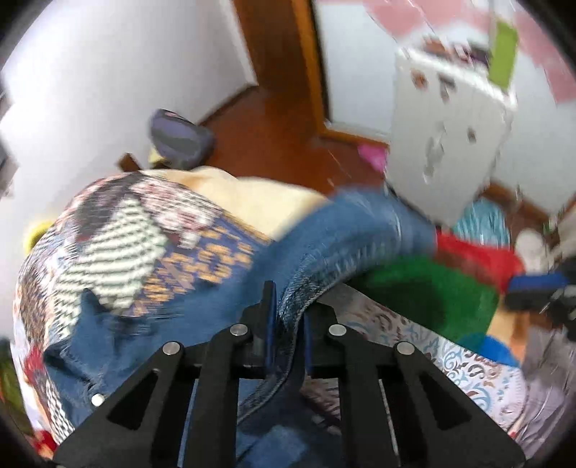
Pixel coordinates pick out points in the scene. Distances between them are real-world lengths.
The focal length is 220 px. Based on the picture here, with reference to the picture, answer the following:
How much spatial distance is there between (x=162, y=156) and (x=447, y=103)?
4.840 feet

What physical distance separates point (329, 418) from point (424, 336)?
0.333 ft

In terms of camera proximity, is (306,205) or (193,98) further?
(193,98)

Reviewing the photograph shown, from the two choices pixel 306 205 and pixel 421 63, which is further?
pixel 421 63

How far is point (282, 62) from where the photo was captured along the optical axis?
4.554ft

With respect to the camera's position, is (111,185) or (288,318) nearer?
(288,318)

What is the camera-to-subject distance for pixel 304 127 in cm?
131.4

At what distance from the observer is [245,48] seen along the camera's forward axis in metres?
1.418

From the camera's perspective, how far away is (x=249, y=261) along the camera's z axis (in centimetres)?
22.2

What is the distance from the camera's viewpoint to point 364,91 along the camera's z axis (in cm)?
81.8

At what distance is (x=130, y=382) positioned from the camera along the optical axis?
4.4cm

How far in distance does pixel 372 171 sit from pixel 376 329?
976 millimetres

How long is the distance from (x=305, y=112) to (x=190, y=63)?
3.212 feet

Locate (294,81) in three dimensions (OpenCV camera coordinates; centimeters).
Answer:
(4.1, -122.5, 150.6)

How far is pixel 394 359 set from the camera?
0.060 meters

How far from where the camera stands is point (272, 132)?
53.14 inches

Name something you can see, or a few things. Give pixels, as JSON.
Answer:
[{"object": "denim jeans", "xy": [342, 230]}]

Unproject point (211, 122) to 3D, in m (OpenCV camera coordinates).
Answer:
(-0.657, -0.917, 1.622)
